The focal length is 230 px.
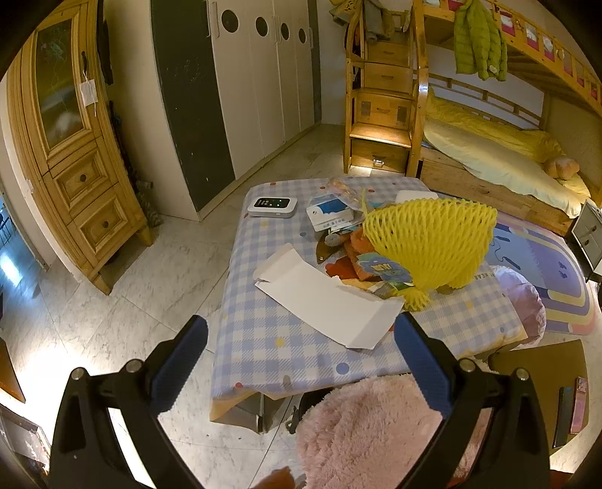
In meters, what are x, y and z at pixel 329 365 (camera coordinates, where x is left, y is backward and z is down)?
(-0.034, -0.246, 0.128)

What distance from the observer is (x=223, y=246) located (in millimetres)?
1058

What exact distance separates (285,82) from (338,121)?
45.06 inches

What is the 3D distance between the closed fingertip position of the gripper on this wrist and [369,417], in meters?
0.146

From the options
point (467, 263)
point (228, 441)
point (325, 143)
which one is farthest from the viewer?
point (325, 143)

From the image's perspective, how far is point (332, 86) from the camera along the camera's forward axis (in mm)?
2209

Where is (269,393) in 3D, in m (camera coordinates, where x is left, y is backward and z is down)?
(0.036, -0.238, 0.164)

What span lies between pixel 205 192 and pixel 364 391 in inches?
49.07

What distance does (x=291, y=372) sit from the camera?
24.4cm

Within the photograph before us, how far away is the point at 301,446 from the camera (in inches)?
7.82

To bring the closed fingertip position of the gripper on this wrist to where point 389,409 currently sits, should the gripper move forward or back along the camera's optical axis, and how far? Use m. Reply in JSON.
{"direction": "forward", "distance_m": 0.044}

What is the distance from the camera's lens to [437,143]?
1089mm

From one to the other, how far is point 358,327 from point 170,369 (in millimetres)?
247

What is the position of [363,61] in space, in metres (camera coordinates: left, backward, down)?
(-0.511, -1.339, -1.563)

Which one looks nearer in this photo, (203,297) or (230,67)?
(203,297)

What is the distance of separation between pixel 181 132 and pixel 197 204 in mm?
406

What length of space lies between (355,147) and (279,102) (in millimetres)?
744

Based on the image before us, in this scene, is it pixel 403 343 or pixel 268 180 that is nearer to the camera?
pixel 403 343

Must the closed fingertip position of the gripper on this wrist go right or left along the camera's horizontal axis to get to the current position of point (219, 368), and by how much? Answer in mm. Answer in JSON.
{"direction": "left", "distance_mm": 101}

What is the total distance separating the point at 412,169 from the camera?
130.7cm

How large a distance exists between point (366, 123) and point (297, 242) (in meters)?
1.573

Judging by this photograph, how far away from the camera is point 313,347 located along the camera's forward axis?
10.44 inches

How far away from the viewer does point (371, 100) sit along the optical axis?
137.4 centimetres

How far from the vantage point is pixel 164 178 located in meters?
1.050

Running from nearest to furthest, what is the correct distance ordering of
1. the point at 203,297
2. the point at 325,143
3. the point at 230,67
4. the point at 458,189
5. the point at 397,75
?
the point at 203,297 < the point at 230,67 < the point at 458,189 < the point at 397,75 < the point at 325,143

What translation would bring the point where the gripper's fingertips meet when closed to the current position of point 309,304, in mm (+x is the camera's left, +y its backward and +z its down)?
(-12, -178, 32)

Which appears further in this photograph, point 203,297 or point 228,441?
point 203,297
